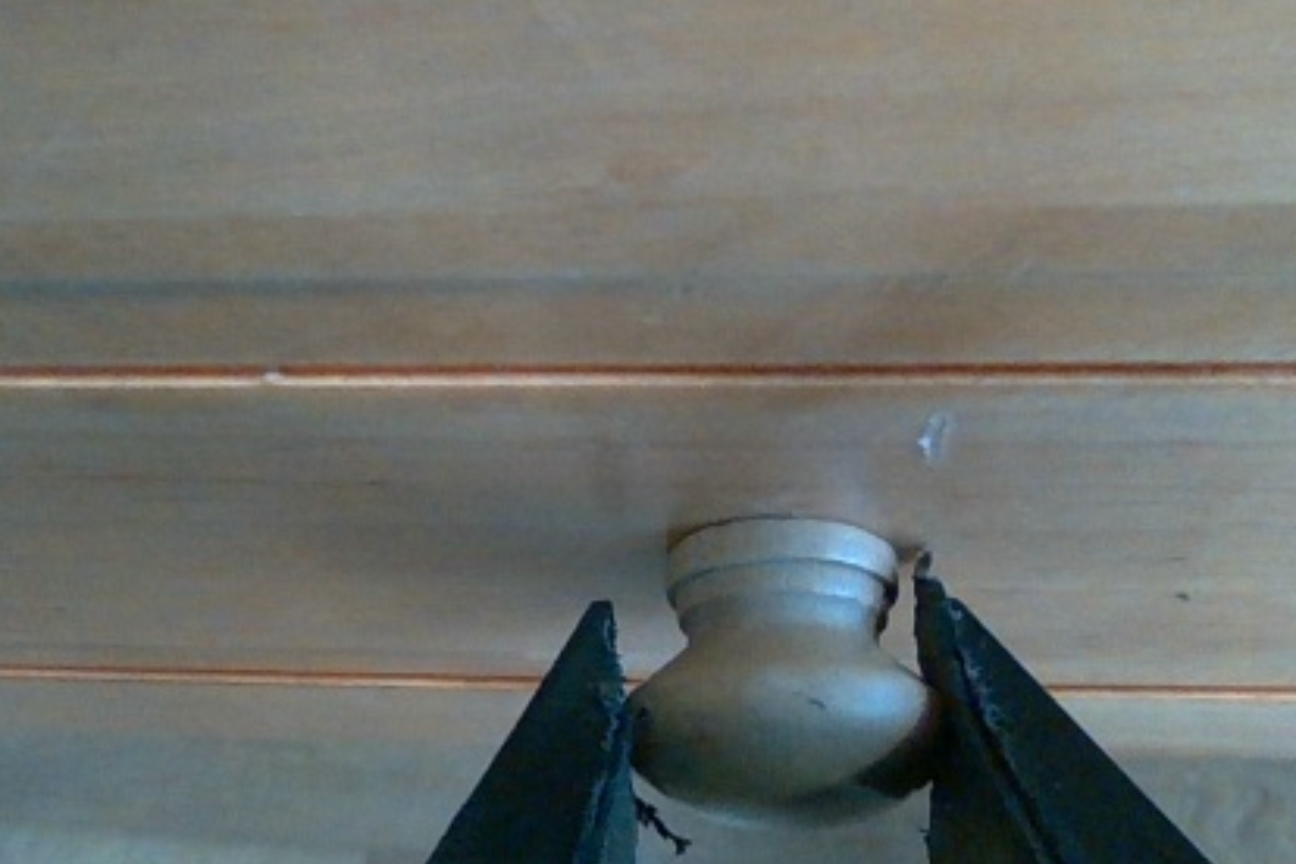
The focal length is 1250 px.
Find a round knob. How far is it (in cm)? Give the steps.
Location: (784, 721)
Edge pixels: (784, 518), (784, 821)
Apparent span = 821 - 518 = 303 px
Actual span ≈ 2.1 cm
Depth = focal length × actual span / apparent span = 1250 × 2.1 / 303 = 8.7 cm
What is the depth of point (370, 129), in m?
0.060
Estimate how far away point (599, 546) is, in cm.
9.8
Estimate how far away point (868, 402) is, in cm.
7.6
